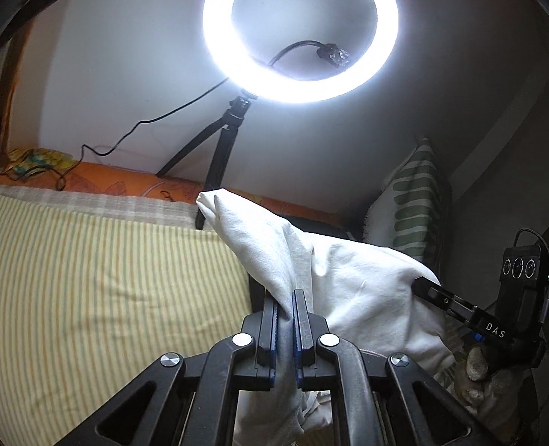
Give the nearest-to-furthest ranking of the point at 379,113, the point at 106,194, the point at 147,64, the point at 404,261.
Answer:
1. the point at 404,261
2. the point at 147,64
3. the point at 106,194
4. the point at 379,113

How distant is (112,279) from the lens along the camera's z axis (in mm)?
211

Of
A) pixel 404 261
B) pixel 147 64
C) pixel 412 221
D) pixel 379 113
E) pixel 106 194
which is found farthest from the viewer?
pixel 412 221

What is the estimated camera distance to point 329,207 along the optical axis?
2.204ft

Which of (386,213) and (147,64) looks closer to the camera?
(147,64)

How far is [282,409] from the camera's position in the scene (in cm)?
9.1

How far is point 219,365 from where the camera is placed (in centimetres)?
6.1

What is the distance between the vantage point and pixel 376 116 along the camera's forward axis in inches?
18.23

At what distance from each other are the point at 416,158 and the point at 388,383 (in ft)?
2.428

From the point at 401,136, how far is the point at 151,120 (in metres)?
0.611

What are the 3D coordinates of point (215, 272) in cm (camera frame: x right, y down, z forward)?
(-8.2, 6.8, 30.9)

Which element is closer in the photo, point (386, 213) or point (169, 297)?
point (169, 297)

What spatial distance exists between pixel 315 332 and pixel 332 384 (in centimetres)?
2.4

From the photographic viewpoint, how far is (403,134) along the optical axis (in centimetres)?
55.0

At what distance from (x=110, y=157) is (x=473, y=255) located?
142.2cm

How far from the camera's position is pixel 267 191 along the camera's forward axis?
52.5 centimetres

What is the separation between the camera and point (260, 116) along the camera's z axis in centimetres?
37.2

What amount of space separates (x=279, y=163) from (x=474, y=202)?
110.3cm

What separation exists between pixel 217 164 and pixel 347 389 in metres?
0.328

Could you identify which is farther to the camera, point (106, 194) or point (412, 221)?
point (412, 221)

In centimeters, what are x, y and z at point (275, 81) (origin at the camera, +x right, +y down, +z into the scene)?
(0.0, -19.2, 27.1)

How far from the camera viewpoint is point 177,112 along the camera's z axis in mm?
309

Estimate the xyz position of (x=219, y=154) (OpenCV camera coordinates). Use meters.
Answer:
(-0.082, -0.103, 0.329)
